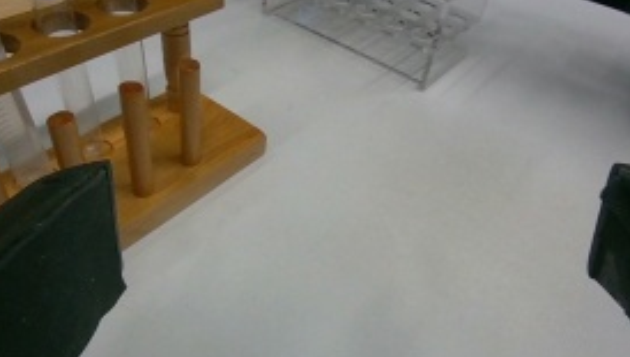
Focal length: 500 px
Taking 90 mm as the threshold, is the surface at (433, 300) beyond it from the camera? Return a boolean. True
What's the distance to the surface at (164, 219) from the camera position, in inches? Roughly 9.4 in.
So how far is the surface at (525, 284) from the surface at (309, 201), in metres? Roughly 0.113 m.
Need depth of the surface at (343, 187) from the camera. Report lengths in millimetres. Roughly 274 mm.
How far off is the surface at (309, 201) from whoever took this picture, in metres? Roughly 0.264 m.
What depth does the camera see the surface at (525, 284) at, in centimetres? Roughly 24.2 cm.
